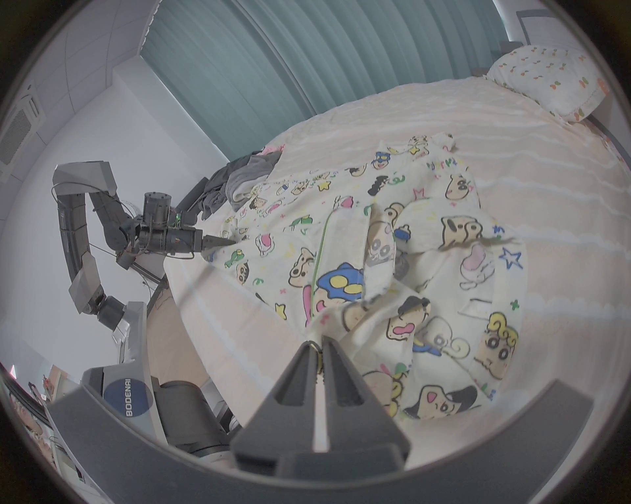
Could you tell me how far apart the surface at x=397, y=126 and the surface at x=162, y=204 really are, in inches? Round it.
22
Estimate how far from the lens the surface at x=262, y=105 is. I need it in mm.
1370
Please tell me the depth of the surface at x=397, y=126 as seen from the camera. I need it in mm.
334
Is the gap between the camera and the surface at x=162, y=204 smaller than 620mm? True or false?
True
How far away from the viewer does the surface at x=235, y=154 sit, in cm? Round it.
208
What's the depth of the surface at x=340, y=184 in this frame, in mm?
280
